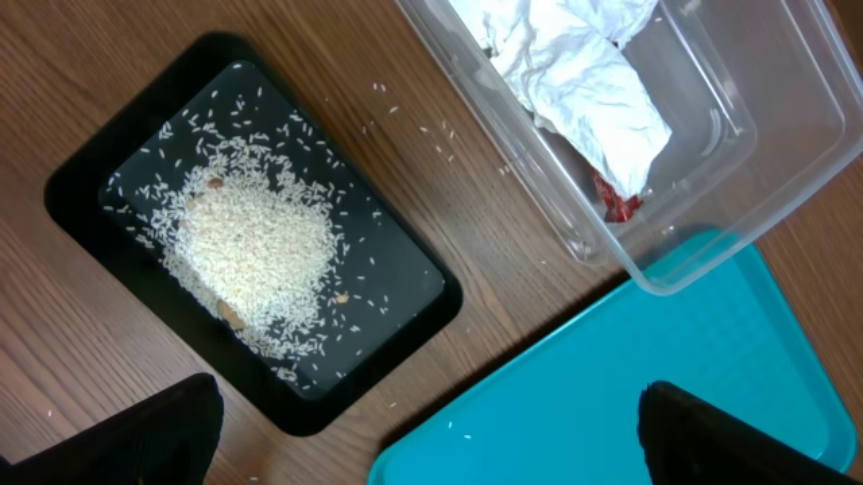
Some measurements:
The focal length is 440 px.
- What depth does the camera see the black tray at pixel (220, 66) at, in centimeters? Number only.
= 33
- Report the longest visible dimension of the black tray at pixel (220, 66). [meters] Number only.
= 0.28
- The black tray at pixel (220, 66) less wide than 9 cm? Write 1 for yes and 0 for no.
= 0
